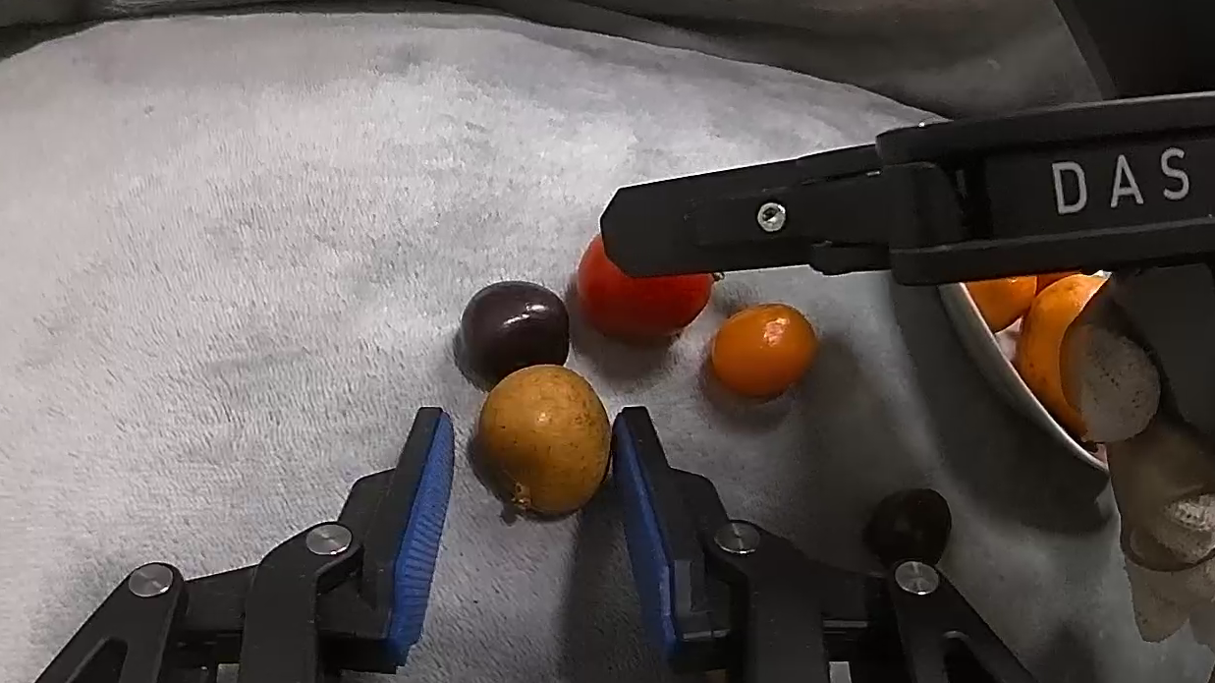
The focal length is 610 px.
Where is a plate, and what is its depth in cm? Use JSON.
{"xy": [989, 351], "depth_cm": 15.1}
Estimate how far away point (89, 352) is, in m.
0.109
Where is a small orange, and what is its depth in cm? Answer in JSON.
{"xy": [766, 346], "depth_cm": 14.2}
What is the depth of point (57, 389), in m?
0.101
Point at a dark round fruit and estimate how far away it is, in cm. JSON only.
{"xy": [515, 323], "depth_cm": 12.9}
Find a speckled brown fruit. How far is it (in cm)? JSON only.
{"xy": [542, 439], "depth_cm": 10.9}
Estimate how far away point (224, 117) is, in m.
0.161
